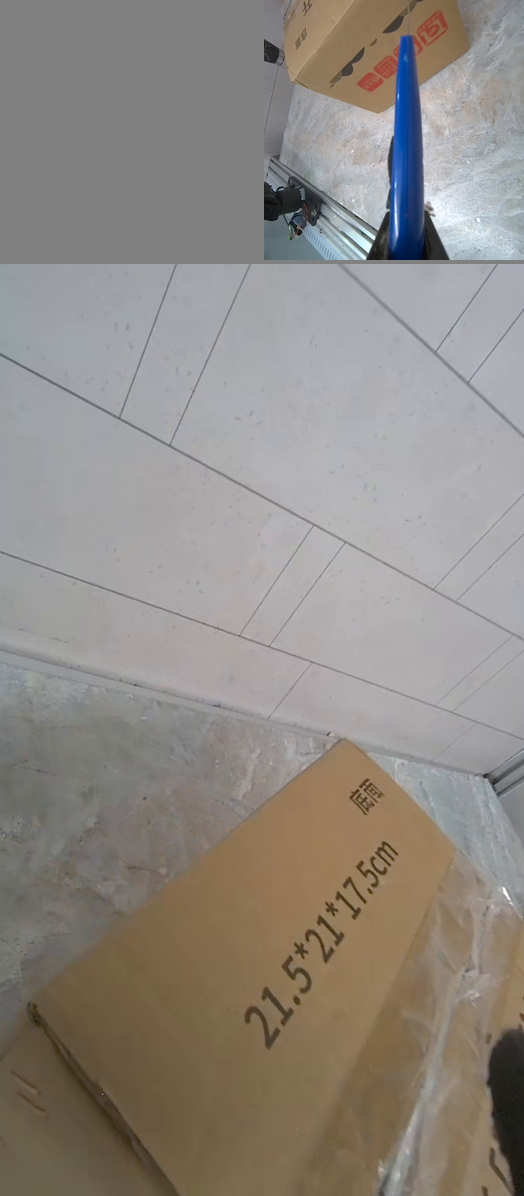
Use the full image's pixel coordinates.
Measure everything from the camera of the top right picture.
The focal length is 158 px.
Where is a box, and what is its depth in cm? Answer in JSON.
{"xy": [369, 39], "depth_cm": 19.4}
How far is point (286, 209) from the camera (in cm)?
43.7
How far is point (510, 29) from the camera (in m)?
0.243
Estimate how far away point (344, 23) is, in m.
0.170
